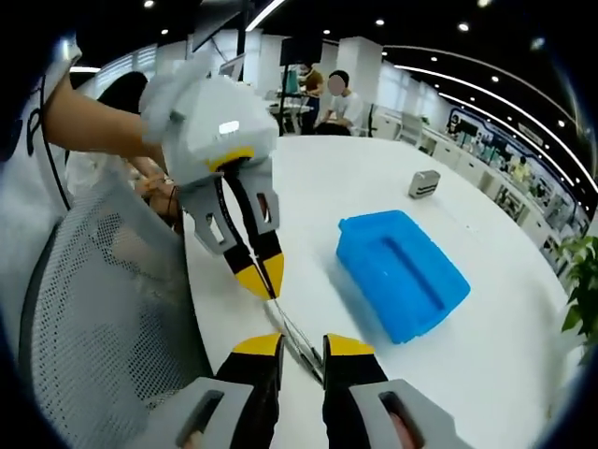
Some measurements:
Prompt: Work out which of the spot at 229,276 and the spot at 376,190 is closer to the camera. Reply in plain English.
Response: Checking the spot at 229,276 against the spot at 376,190, the one with less depth is the spot at 229,276.

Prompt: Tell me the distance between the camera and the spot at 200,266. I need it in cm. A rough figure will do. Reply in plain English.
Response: In this image, the depth of the spot at 200,266 is roughly 24 cm.

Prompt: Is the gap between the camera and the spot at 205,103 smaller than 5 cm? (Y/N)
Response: N

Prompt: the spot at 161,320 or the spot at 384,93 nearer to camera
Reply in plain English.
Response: Measured from the camera, the closer of the spot at 161,320 and the spot at 384,93 is the spot at 161,320.

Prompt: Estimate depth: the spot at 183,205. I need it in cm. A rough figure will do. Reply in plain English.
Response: From where the picture was taken, the spot at 183,205 is about 14 cm away.

